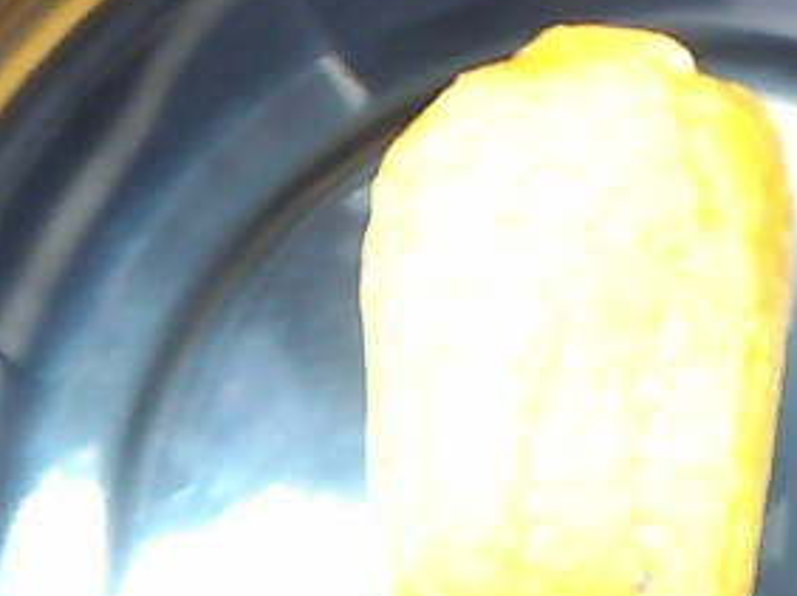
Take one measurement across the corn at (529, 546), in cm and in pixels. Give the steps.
Real span ~ 3.1 cm
Endpoints: (382, 546), (758, 546)
Apparent span = 758 - 382 = 376 px
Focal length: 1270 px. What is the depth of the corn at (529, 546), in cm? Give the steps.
Depth = focal length * real span / apparent span = 1270 * 3.1 / 376 = 10.5 cm
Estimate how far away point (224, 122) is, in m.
0.150
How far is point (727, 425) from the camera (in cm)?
10.3
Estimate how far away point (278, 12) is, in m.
0.144
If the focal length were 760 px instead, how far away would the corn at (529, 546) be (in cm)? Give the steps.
Depth = focal length * real span / apparent span = 760 * 3.1 / 376 = 6.3 cm
